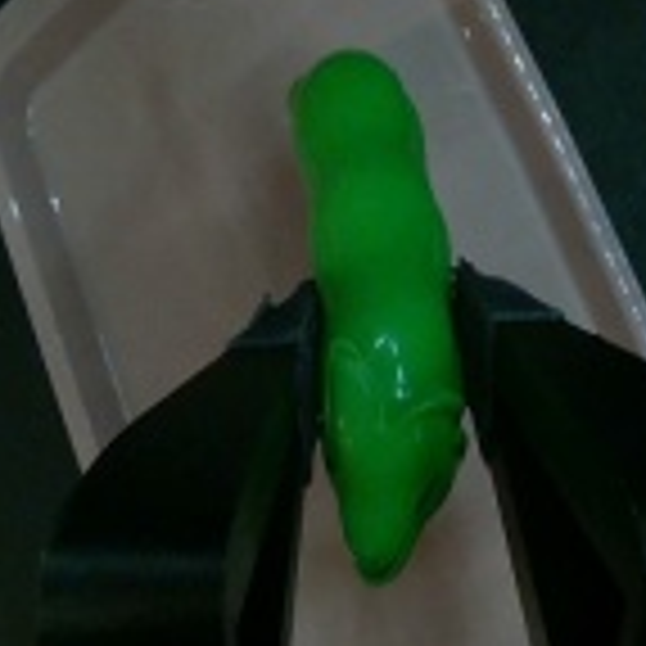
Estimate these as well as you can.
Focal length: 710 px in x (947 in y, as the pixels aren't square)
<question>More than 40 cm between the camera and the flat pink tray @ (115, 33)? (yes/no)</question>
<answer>no</answer>
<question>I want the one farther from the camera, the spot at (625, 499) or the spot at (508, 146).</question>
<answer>I think the spot at (508, 146).</answer>
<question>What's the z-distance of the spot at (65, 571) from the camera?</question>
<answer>Its depth is about 7.4 cm.</answer>
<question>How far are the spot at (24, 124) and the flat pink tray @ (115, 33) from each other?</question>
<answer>~3.4 cm</answer>
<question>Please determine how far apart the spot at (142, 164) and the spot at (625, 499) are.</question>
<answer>Around 16.9 cm.</answer>
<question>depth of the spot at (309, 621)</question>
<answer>Its depth is about 19.7 cm.</answer>
